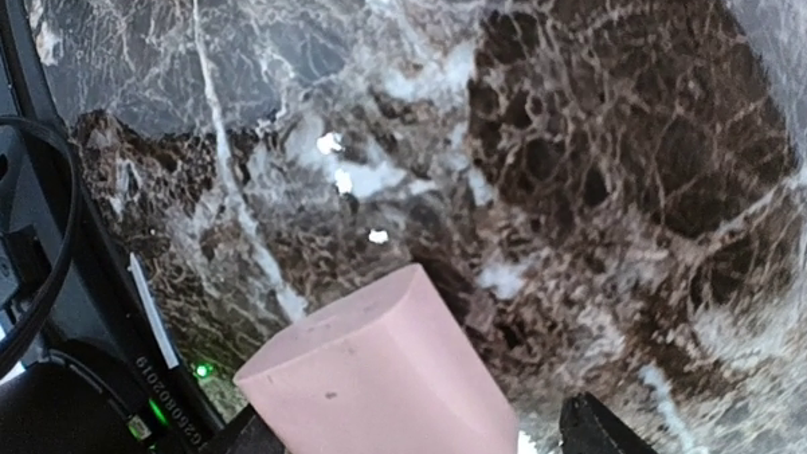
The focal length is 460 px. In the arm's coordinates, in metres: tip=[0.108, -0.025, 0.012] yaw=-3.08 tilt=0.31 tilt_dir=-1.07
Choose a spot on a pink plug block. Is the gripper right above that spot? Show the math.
Pink plug block: at (373, 387)
Where the gripper would land: (429, 421)
Error right in the picture ~ -0.006 m
Error up in the picture ~ 0.023 m
Picture right, in the arm's axes = (cos(yaw), sin(yaw)) = (cos(-3.08), sin(-3.08)) = (-0.998, -0.062)
Picture up, in the arm's axes = (-sin(yaw), cos(yaw)) = (0.062, -0.998)
Move = error right * picture right + error up * picture up = -0.006 * (-0.998, -0.062) + 0.023 * (0.062, -0.998) = (0.007, -0.023) m
Target = tip + move = (0.108, -0.025) + (0.007, -0.023) = (0.115, -0.048) m
Length of the move = sqrt(0.007**2 + (-0.023)**2) = 0.024 m
Lined up (within 0.02 m)? 0.024 >= 0.02, so no
